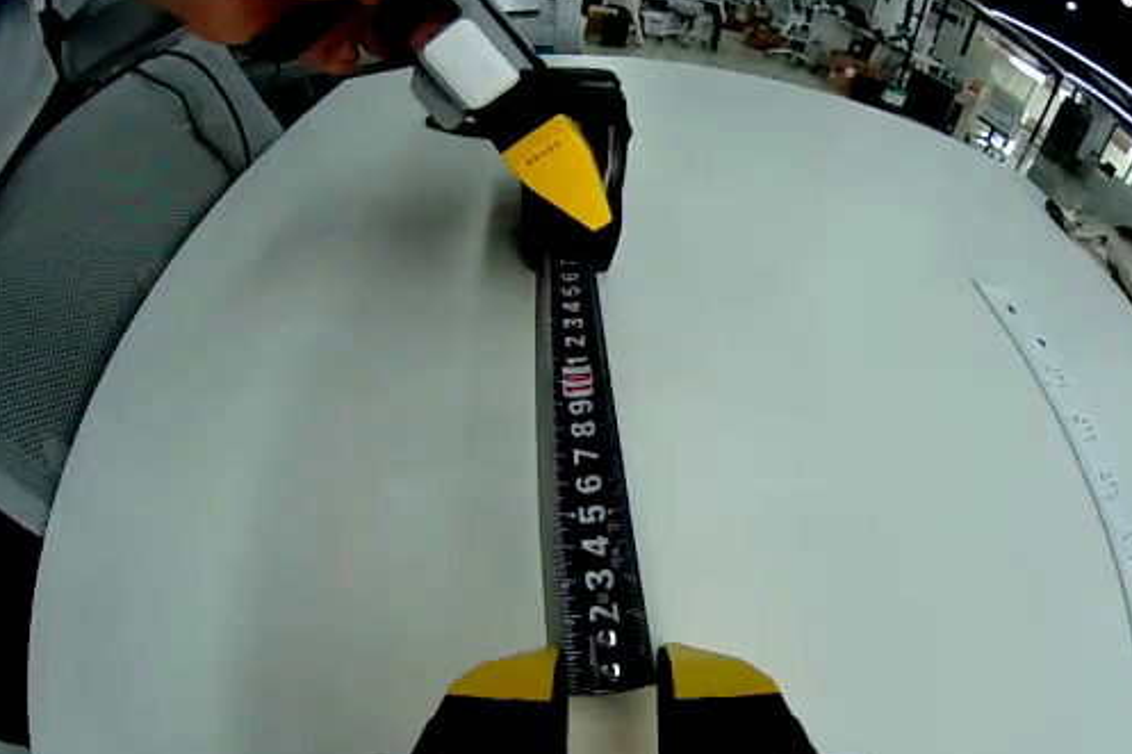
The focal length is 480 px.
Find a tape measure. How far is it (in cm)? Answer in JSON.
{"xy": [604, 643], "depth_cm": 11.1}
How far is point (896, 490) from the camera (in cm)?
17.2
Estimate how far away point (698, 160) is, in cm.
30.9
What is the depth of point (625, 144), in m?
0.180
